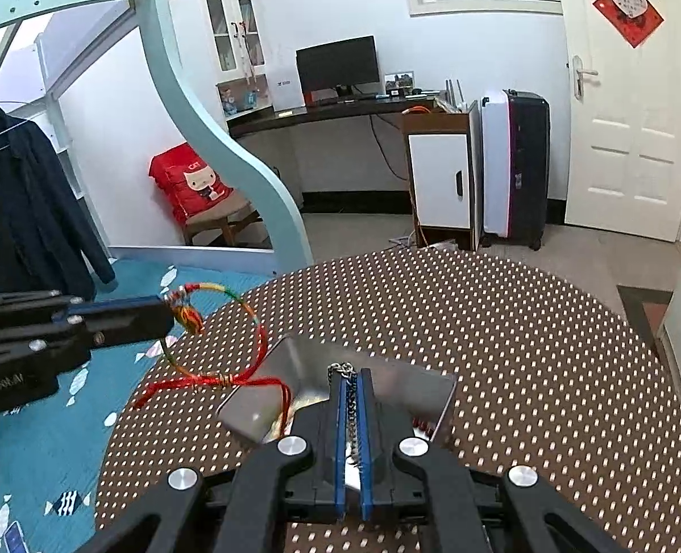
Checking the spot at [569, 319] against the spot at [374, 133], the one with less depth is the spot at [569, 319].
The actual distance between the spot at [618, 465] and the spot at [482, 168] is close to 1.69 m.
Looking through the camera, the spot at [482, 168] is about 1.62 m away.
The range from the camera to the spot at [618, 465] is 0.17 m.
